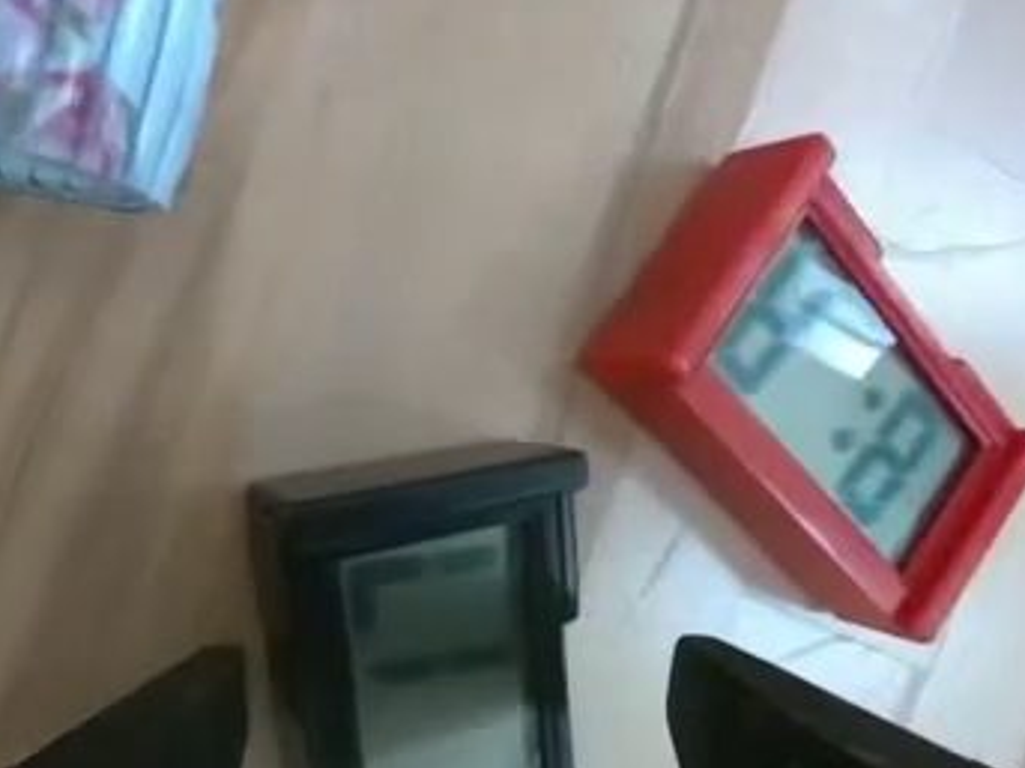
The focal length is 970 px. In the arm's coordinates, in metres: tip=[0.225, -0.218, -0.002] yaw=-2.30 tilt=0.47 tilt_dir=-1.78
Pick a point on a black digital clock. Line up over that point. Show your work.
Black digital clock: pixel (434, 727)
Where the gripper would land: (469, 679)
Error right in the image ≈ -0.006 m
Error up in the image ≈ -0.004 m
Image right, in the arm's axes = (cos(yaw), sin(yaw)) = (cos(-2.30), sin(-2.30)) = (-0.666, -0.746)
Image up, in the arm's axes = (-sin(yaw), cos(yaw)) = (0.746, -0.666)
Move = error right * image right + error up * image up = -0.006 * (-0.666, -0.746) + (-0.004) * (0.746, -0.666) = (0.001, 0.007) m
Target = tip + move = (0.225, -0.218) + (0.001, 0.007) = (0.226, -0.211) m
Distance to move = sqrt(0.001^2 + 0.007^2) = 0.007 m
Lined up before the move (within 0.02 m)? 0.007 < 0.02, so yes
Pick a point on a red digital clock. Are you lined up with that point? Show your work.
Red digital clock: pixel (817, 384)
Where the gripper would land: (469, 679)
Error right in the image ≈ 0.050 m
Error up in the image ≈ 0.033 m
Image right, in the arm's axes = (cos(yaw), sin(yaw)) = (cos(-2.30), sin(-2.30)) = (-0.666, -0.746)
Image up, in the arm's axes = (-sin(yaw), cos(yaw)) = (0.746, -0.666)
Move = error right * image right + error up * image up = 0.050 * (-0.666, -0.746) + 0.033 * (0.746, -0.666) = (-0.009, -0.059) m
Target = tip + move = (0.225, -0.218) + (-0.009, -0.059) = (0.216, -0.277) m
Distance to move = sqrt((-0.009)^2 + (-0.059)^2) = 0.060 m
Lined up (within 0.02 m)? 0.060 >= 0.02, so no
